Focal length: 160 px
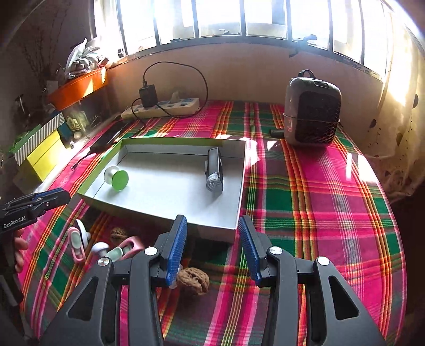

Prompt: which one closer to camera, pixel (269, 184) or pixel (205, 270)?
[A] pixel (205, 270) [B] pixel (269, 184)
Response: A

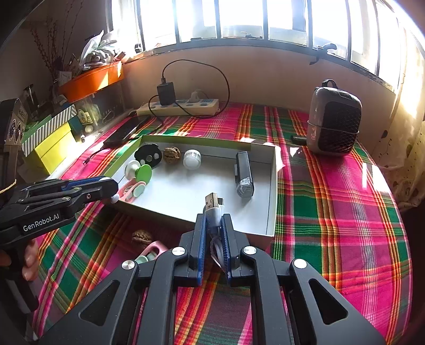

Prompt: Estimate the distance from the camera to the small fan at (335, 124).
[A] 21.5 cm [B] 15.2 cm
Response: A

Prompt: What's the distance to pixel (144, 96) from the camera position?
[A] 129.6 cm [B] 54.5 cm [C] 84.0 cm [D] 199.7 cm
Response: B

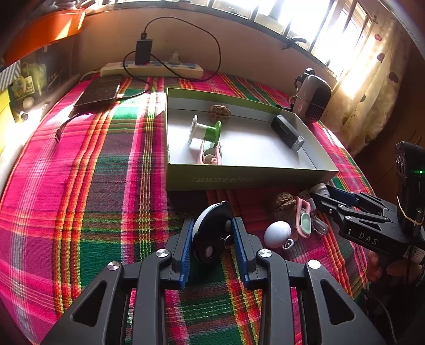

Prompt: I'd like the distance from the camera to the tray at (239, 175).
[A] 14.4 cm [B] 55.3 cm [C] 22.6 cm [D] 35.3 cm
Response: A

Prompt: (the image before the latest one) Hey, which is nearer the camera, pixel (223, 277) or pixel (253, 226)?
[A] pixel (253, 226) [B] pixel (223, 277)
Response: B

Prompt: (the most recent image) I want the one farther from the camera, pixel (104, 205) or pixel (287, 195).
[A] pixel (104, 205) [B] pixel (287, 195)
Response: B

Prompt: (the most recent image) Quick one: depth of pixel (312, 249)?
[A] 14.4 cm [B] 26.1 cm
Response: A

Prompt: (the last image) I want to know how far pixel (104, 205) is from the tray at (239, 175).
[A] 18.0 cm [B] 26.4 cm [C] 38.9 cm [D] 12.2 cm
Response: D

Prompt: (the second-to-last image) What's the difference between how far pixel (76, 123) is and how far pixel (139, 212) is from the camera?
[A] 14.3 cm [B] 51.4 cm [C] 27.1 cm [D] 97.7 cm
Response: C

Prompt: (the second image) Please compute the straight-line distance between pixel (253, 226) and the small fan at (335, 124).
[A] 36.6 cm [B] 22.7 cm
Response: B

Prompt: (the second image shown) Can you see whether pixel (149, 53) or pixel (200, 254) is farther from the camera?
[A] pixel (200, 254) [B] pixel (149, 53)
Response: B

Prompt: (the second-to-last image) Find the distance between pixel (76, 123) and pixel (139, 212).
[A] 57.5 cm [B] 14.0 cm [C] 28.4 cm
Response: A

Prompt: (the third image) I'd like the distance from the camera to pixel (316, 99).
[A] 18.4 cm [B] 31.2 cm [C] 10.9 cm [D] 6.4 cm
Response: B

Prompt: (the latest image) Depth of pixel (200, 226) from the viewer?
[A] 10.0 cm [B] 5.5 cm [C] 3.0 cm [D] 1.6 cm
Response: A

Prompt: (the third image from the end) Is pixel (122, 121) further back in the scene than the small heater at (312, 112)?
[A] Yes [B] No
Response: A

